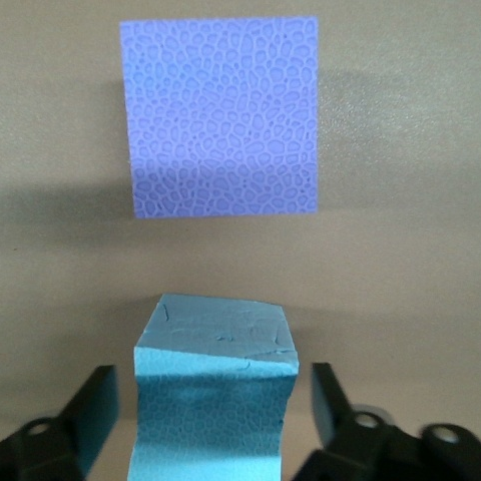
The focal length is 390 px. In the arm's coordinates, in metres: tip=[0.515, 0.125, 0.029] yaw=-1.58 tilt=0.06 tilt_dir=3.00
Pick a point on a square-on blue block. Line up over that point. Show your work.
Square-on blue block: at (221, 90)
Going straight down, the gripper lands at: (215, 383)
Offset right in the picture ≈ 0.007 m
Offset up in the picture ≈ 0.110 m
Picture right, in the arm's axes = (cos(yaw), sin(yaw)) = (cos(-1.58), sin(-1.58)) = (-0.009, -1.000)
Picture up, in the arm's axes = (-sin(yaw), cos(yaw)) = (1.000, -0.009)
Move = offset right * picture right + offset up * picture up = 0.007 * (-0.009, -1.000) + 0.110 * (1.000, -0.009) = (0.110, -0.008) m
New position = tip + move = (0.515, 0.125) + (0.110, -0.008) = (0.625, 0.117) m
Length of the move = sqrt(0.110^2 + (-0.008)^2) = 0.110 m
Lined up before the move (within 0.02 m)? 0.110 >= 0.02, so no
